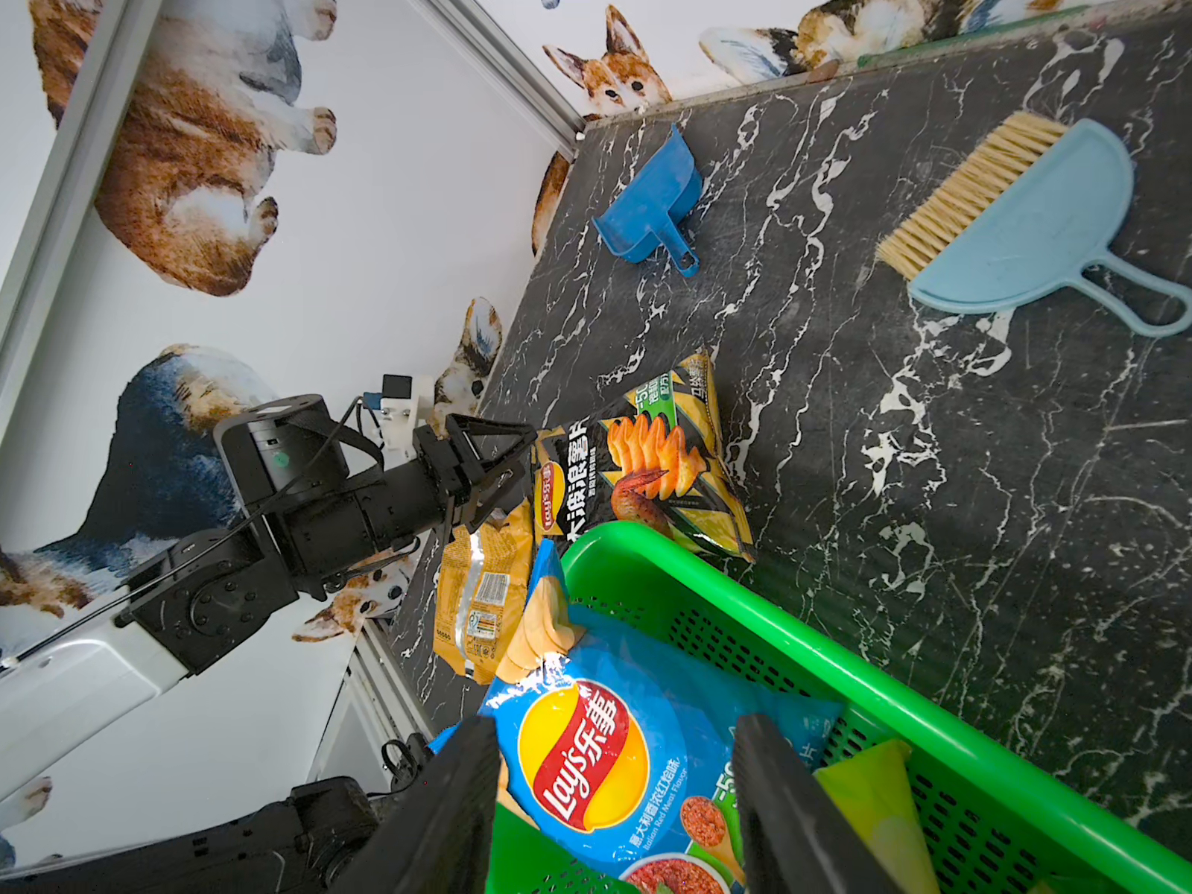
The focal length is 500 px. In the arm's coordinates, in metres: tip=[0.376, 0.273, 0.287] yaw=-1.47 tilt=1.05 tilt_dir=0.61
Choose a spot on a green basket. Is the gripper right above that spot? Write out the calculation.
Green basket: at (1012, 839)
Where the gripper would land: (873, 707)
Gap right in the image ≈ 0.028 m
Gap up in the image ≈ -0.056 m
Image right, in the arm's axes = (cos(yaw), sin(yaw)) = (cos(-1.47), sin(-1.47)) = (0.101, -0.995)
Image up, in the arm's axes = (-sin(yaw), cos(yaw)) = (0.995, 0.101)
Move = gap right · image right + gap up · image up = 0.028 · (0.101, -0.995) + (-0.056) · (0.995, 0.101) = (-0.053, -0.034) m
New position = tip + move = (0.376, 0.273) + (-0.053, -0.034) = (0.323, 0.239) m
Distance to move = √((-0.053)² + (-0.034)²) = 0.063 m
Lined up (within 0.02 m)? 0.063 ≥ 0.02, so no
